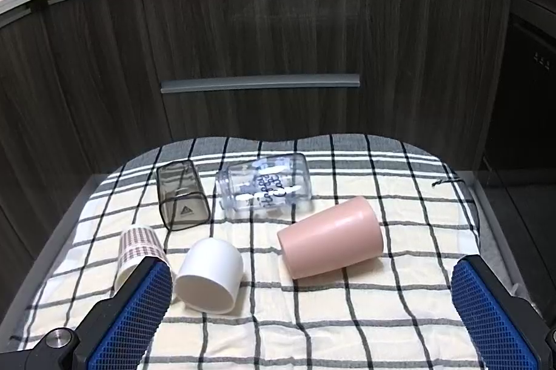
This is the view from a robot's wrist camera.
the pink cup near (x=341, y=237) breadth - 6.6 cm
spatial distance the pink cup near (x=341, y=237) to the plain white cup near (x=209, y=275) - 14.2 cm
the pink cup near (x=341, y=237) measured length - 10.6 cm
